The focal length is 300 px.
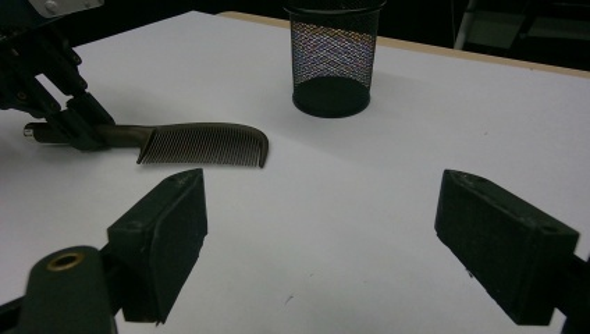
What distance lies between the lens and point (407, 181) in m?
0.23

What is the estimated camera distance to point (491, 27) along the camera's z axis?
4.556 ft

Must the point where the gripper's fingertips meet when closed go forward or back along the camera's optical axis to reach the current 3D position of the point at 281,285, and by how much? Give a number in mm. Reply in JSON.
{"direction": "forward", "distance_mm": 59}

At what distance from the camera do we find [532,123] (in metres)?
0.28

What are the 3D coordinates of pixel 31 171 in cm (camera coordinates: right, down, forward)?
(-22.4, 0.5, 25.6)

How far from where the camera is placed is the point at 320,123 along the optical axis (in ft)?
0.96

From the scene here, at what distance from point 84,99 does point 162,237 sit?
26.7 centimetres

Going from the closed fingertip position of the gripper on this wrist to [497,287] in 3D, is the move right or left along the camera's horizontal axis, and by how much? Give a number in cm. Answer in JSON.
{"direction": "right", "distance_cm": 4.1}

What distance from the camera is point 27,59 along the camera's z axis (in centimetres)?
23.3

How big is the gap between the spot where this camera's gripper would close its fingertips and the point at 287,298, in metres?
0.09

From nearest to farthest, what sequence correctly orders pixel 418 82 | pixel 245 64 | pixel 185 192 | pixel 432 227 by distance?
pixel 185 192 < pixel 432 227 < pixel 418 82 < pixel 245 64

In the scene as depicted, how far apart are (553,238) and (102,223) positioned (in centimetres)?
24.1

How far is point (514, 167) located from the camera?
236 mm

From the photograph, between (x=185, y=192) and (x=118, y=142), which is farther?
(x=118, y=142)

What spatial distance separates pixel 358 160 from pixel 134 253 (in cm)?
20.9

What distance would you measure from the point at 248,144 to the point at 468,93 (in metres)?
0.24

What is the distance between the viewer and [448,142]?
0.26m

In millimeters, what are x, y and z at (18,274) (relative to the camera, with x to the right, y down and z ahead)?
(-168, 66, 184)

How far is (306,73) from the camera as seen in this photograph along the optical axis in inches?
11.01

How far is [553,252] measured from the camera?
2.45 inches

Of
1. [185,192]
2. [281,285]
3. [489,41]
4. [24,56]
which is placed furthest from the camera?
[489,41]

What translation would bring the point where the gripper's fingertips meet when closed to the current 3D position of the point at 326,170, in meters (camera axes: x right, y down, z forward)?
(0.017, -0.003, 0.131)

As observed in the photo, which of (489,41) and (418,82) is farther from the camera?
(489,41)

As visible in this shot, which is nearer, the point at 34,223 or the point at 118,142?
the point at 34,223

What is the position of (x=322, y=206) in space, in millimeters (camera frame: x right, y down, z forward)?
(20, 29, 214)

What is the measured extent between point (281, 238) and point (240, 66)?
11.14 inches

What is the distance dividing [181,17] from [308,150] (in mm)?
485
